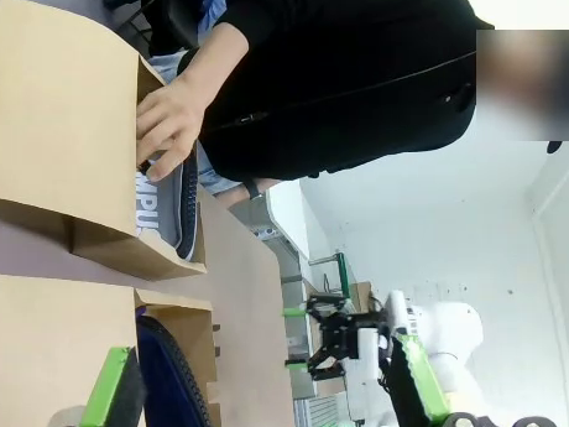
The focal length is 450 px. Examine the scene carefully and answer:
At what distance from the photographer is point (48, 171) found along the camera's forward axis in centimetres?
34.7

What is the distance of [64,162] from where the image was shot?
36.5cm

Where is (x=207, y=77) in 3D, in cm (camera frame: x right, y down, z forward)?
(-10.0, -17.9, 56.5)

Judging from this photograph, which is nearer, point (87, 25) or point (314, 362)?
point (87, 25)

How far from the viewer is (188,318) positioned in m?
0.573

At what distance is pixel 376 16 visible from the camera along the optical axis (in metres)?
0.699

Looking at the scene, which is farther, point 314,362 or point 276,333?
point 276,333

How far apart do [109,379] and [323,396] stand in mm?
2163

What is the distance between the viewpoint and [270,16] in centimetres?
63.4

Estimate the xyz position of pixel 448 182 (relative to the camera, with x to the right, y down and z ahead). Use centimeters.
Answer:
(141.5, -27.3, 369.4)

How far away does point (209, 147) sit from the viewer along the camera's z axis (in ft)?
3.006

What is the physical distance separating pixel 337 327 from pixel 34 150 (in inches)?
21.26

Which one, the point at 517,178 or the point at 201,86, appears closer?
the point at 201,86

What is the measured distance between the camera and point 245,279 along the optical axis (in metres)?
1.000

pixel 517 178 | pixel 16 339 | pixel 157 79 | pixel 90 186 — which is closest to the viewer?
pixel 16 339

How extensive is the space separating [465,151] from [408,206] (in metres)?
0.787

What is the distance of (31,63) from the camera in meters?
0.354

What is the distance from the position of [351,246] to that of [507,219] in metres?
1.472

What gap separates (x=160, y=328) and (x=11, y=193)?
212 millimetres

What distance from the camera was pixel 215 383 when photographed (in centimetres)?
55.8

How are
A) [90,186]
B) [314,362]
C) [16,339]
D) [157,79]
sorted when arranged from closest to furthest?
[16,339], [90,186], [157,79], [314,362]

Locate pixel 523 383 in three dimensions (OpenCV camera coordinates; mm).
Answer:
(1896, 1301, 2999)

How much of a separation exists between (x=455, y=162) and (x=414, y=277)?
1.033 meters
